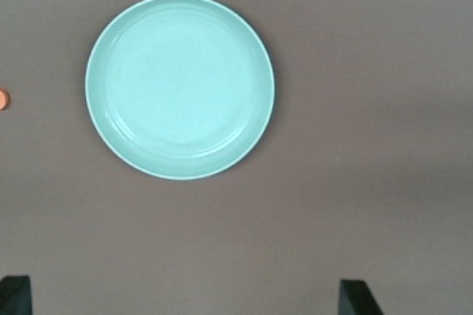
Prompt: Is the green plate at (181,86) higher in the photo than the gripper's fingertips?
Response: Yes

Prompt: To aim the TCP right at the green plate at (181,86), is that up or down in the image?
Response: Up

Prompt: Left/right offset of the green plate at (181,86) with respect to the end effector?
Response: 3.2 cm left

